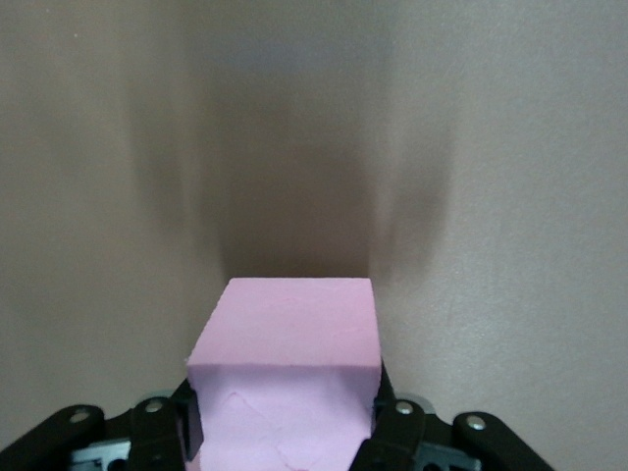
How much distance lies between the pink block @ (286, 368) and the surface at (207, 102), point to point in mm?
Approx. 122 mm
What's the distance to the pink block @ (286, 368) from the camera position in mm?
Approx. 117 mm
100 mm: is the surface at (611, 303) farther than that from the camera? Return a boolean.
True
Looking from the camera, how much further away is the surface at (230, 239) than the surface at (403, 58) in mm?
Approx. 37 mm
